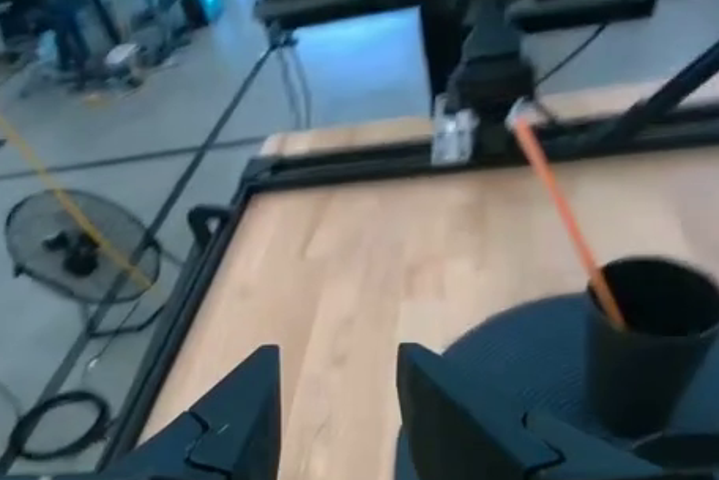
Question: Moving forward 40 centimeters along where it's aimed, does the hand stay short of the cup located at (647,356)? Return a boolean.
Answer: False

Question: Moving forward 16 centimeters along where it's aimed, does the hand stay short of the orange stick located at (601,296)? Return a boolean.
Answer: True

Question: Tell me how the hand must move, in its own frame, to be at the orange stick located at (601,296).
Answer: The gripper should go 19.9 centimeters to the right, 7.6 centimeters down and 21.9 centimeters forward.

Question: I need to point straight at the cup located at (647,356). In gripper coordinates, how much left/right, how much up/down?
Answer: In the gripper frame, pointing the fingers straight at the cup located at (647,356) calls for a shift of 21.5 centimeters to the right and 10.2 centimeters down.

